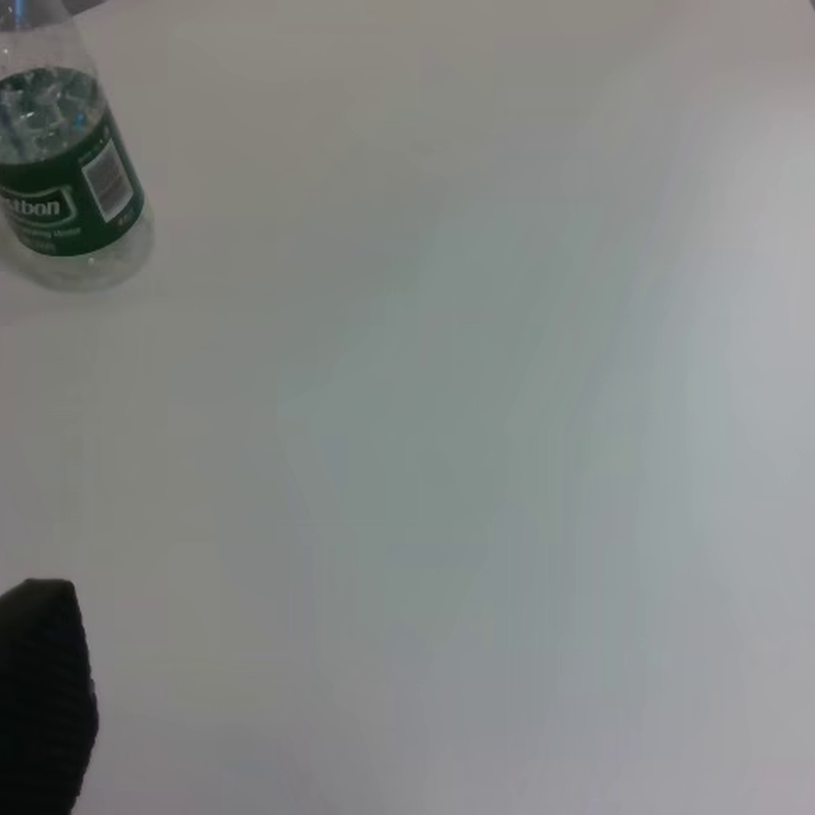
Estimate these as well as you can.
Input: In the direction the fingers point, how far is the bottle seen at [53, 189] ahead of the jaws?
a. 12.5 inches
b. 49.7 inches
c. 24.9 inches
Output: a. 12.5 inches
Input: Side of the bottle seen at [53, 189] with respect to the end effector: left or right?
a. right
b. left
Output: b. left
